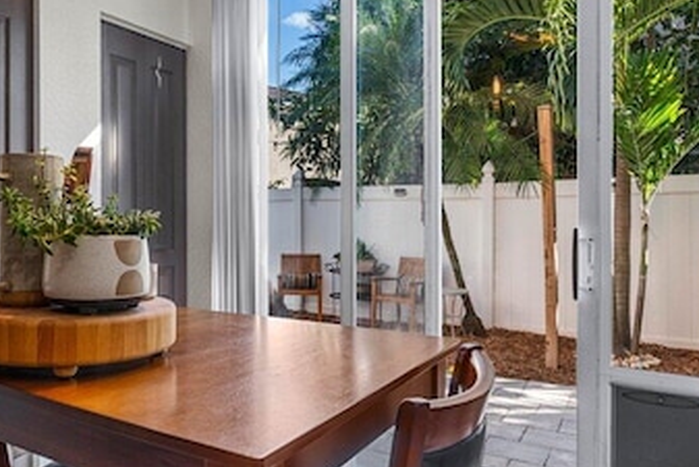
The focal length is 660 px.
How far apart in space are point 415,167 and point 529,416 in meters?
1.99

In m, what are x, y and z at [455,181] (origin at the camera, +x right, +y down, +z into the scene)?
(0.68, -0.35, 4.67)

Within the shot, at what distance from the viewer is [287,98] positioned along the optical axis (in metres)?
3.26

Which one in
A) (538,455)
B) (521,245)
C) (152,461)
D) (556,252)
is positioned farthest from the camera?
(521,245)

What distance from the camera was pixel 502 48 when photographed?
15.9 ft

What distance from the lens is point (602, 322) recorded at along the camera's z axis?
255 cm

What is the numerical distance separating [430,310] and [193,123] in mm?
1500

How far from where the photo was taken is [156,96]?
3.11 m

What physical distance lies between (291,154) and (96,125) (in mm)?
976

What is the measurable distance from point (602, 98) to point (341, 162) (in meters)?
1.05

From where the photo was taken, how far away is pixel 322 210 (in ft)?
10.4

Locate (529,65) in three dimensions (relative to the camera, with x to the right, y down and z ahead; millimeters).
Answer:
(1197, -1152, 4889)

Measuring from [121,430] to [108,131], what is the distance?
2.28m

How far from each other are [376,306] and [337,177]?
2.01 feet

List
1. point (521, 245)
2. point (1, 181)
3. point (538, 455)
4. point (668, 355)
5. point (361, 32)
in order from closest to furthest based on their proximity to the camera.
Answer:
point (1, 181), point (668, 355), point (361, 32), point (538, 455), point (521, 245)

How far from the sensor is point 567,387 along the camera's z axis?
4675 mm

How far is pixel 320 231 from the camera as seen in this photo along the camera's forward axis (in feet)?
10.4

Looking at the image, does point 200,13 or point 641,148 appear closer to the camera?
point 641,148

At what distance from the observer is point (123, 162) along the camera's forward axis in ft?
9.52

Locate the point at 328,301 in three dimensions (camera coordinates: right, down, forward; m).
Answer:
(-0.11, 0.33, 3.18)

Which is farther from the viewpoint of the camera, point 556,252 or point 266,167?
point 556,252

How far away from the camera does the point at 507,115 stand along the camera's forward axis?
496 cm

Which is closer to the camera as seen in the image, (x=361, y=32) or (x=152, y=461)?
(x=152, y=461)
